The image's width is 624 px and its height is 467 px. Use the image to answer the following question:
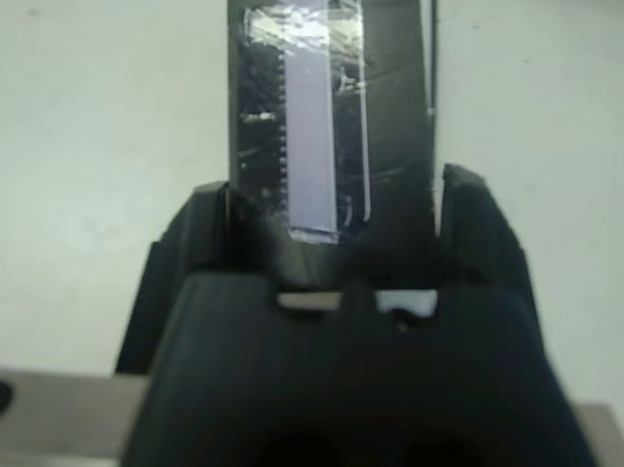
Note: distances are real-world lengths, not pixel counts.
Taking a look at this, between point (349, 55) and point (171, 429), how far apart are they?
0.091 m

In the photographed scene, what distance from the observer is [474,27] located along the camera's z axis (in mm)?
180

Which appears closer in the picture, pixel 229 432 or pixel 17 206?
pixel 229 432

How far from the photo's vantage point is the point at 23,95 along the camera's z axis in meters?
0.125

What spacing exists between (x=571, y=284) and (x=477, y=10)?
141mm

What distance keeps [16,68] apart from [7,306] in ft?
0.262

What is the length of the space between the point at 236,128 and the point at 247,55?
21 millimetres

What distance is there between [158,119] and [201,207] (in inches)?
2.35

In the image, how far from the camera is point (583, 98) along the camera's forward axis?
0.178 m

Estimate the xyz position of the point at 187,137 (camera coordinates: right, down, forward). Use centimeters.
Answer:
(-4.3, -3.3, 13.1)

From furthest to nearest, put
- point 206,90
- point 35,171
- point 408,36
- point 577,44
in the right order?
point 577,44, point 206,90, point 35,171, point 408,36

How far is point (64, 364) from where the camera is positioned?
104mm

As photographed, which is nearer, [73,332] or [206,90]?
[73,332]

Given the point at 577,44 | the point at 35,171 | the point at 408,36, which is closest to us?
the point at 408,36

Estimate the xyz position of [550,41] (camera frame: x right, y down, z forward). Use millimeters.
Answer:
(124, -100, 188)

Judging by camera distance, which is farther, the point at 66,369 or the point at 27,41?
the point at 27,41

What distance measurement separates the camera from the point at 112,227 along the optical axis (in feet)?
0.385

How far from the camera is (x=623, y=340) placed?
0.453ft

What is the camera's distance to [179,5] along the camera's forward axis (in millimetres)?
148

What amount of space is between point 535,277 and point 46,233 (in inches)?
6.45

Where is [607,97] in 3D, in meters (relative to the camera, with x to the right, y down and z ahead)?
(0.150, -0.069, 0.182)

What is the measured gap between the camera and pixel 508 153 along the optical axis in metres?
0.157

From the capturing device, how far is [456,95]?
0.162 m
